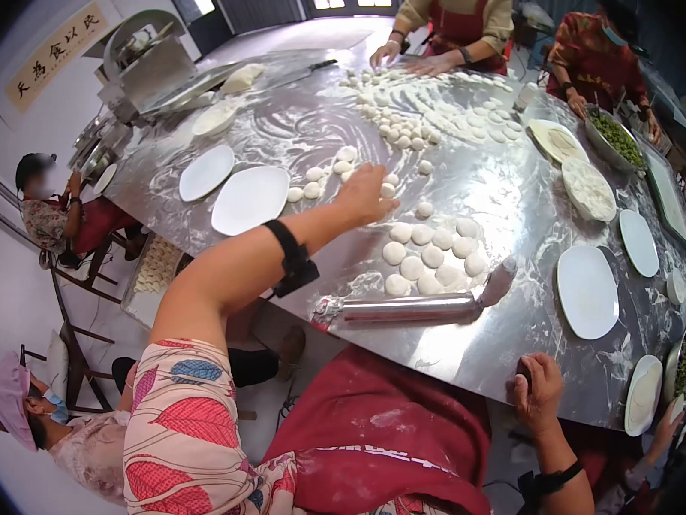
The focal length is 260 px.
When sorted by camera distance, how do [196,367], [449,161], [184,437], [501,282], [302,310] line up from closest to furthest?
[184,437], [196,367], [501,282], [302,310], [449,161]

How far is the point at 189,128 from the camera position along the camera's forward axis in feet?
2.507

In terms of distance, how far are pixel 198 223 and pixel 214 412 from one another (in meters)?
0.515

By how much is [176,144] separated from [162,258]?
475 mm

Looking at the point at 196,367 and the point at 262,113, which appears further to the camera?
the point at 262,113

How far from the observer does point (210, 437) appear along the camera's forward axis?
0.421 feet

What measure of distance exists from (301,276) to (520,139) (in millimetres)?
628

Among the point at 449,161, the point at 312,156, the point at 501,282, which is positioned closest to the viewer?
the point at 501,282

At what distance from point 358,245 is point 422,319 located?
0.578 ft

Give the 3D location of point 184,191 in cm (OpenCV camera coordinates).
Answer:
(-41.5, -17.8, 58.5)

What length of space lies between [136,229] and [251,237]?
144.1cm

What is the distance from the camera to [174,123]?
2.726ft

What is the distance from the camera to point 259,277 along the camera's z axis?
272 millimetres

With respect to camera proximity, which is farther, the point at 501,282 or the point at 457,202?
the point at 457,202

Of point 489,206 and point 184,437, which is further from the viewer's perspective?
point 489,206

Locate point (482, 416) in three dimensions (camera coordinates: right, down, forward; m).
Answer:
(0.261, 0.290, 0.369)

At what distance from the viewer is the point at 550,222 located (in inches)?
16.30

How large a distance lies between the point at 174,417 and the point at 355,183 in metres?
0.359

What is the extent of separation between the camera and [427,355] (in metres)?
0.368

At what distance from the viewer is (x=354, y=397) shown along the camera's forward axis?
0.394m

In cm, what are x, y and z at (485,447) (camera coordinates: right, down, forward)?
(24.5, 31.7, 30.7)

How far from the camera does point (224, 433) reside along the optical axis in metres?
0.144

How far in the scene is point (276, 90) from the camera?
74.1 cm
